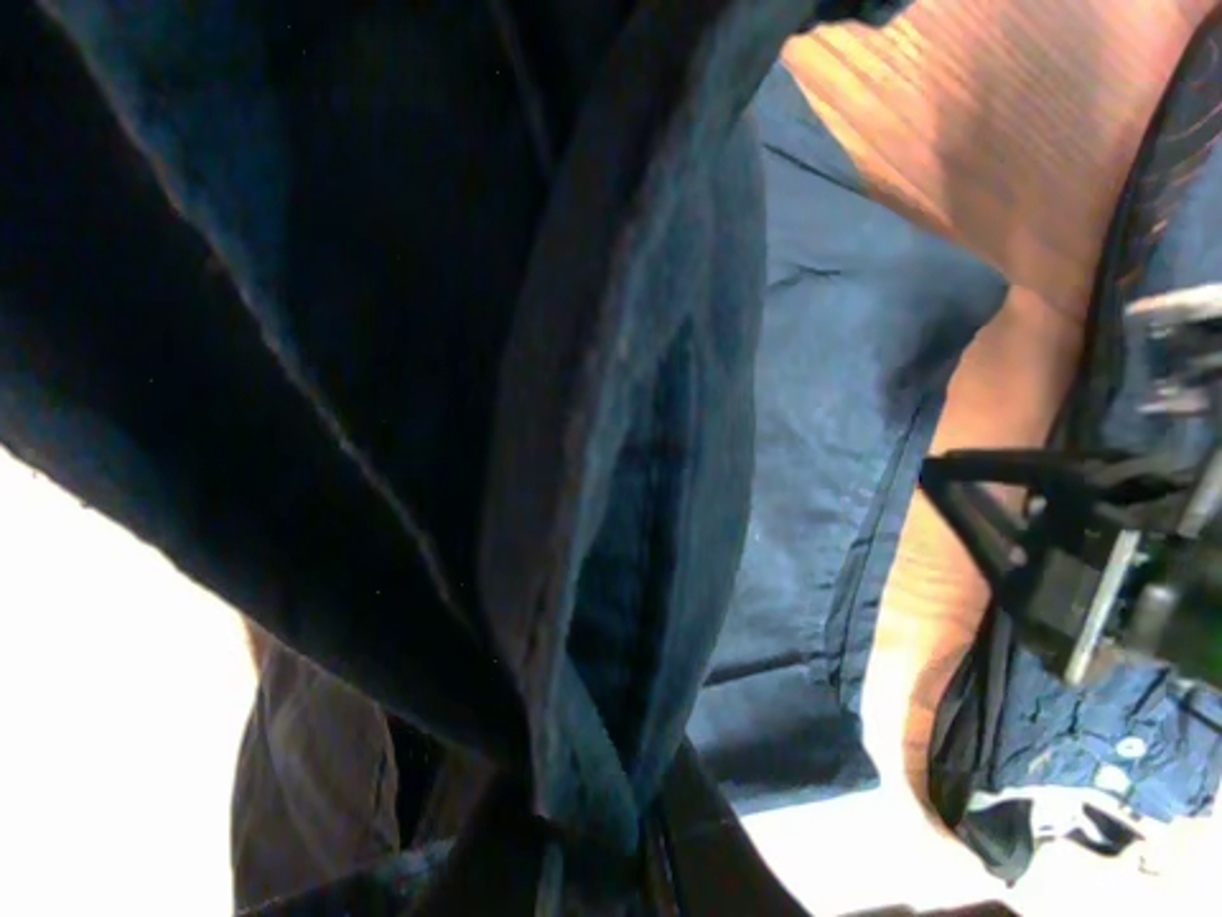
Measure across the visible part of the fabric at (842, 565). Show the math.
Physical size ≈ 29.0 cm
Endpoints: (819, 798), (879, 205)
Size in pixels = √((879 − 819)² + (798 − 205)²) = 596 px
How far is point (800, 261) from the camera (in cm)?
33.0
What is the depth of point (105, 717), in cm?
25.1
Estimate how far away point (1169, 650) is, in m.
0.269
